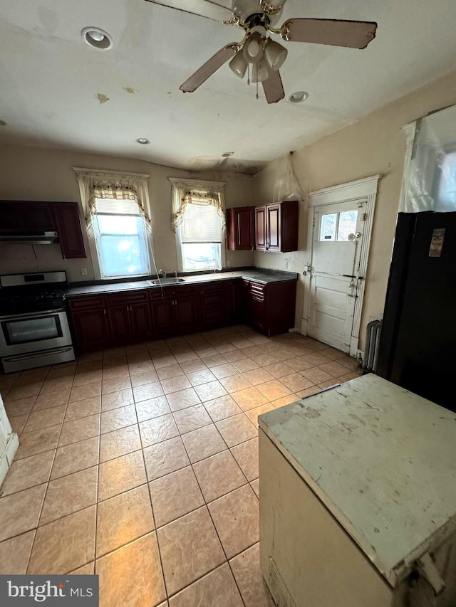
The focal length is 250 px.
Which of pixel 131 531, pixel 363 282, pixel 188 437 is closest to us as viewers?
pixel 131 531

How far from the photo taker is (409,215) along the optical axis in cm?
129

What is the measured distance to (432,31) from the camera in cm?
155

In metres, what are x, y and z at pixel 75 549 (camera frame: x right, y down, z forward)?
(-0.80, 1.29, 1.29)

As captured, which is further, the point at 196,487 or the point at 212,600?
the point at 196,487

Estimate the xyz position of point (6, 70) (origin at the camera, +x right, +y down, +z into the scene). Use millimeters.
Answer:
(-1623, -1704, 1801)

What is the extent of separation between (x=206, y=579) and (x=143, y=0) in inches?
115

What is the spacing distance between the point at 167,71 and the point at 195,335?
3205 mm

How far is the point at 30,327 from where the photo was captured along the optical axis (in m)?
3.03

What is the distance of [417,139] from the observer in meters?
2.18

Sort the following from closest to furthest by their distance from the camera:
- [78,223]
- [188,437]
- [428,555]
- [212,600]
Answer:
[428,555] < [212,600] < [188,437] < [78,223]

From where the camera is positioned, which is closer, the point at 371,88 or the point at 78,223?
the point at 371,88

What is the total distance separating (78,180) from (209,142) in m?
1.92

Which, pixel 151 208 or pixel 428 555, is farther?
pixel 151 208

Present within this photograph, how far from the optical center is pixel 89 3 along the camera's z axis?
132 cm

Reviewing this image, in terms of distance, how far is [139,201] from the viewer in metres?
3.85

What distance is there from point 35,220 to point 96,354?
1923mm

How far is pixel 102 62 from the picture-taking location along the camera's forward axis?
1.76m

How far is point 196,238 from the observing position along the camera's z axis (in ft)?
14.5

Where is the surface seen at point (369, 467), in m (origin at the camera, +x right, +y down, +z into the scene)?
(0.42, 0.48, 0.73)

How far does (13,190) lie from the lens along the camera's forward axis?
10.6ft

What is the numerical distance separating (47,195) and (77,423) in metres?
3.05

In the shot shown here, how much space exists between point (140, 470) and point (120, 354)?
2.03 meters
